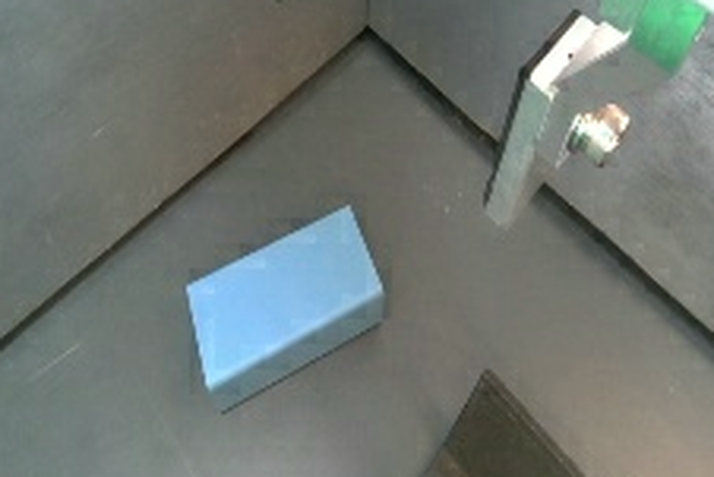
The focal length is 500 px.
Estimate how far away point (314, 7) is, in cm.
38.2
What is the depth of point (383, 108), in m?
0.380
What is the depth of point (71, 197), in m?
0.300
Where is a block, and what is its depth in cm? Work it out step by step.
Pixel: (282, 307)
Endpoints: (199, 351), (371, 264)
Span in the image = sqrt((371 - 199)^2 + (351 - 264)^2) = 193 px
True span: about 9.9 cm
Depth = focal length * true span / span in the image = 500 * 9.9 / 193 = 25.6 cm
